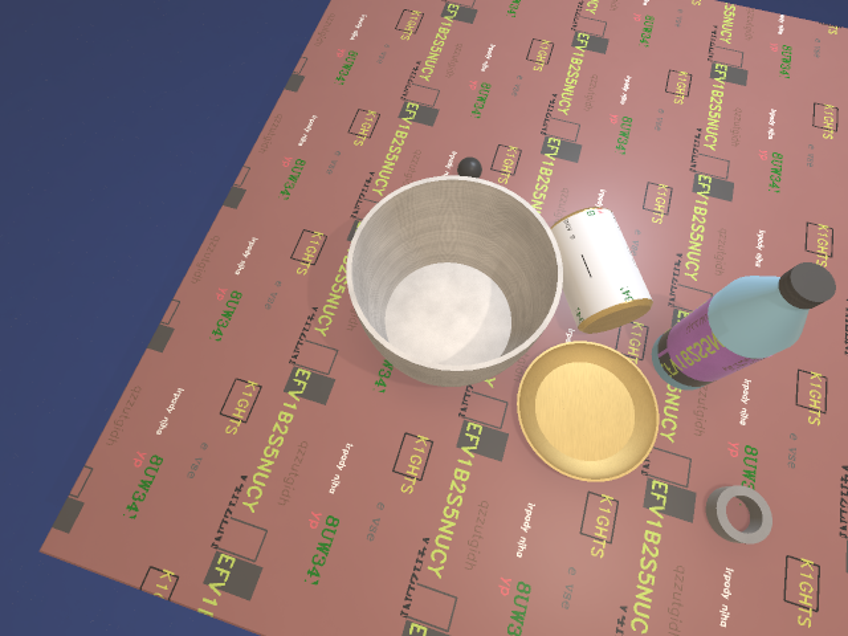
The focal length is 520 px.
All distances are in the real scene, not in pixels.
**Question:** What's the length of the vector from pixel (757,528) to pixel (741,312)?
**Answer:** 21.0 cm.

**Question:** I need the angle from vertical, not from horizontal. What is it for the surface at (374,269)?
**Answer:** 9 degrees.

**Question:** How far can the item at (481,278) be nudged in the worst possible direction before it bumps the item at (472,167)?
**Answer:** 9.0 cm.

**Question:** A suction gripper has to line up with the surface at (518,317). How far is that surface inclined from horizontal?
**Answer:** 74 degrees.

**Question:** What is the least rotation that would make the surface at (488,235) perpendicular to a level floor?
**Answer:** 9 degrees.

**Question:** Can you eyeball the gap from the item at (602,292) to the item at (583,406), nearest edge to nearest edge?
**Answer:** 0.8 cm.

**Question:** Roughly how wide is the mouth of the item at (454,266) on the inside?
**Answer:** 17.0 cm.

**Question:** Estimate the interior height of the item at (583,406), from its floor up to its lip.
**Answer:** 0.9 cm.

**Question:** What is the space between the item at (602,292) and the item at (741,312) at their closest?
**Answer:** 2.7 cm.

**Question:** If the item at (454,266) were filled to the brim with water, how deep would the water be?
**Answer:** 12.5 cm.

